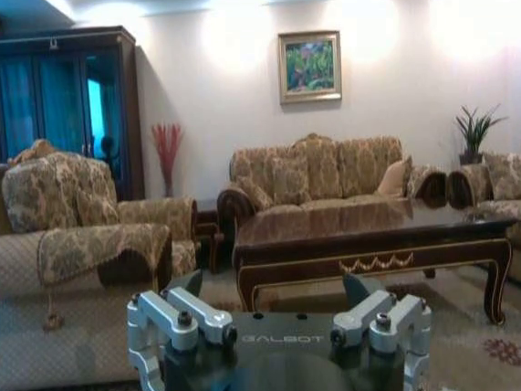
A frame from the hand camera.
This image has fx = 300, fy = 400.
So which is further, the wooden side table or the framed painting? framed painting
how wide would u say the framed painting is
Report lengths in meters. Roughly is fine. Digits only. 0.77
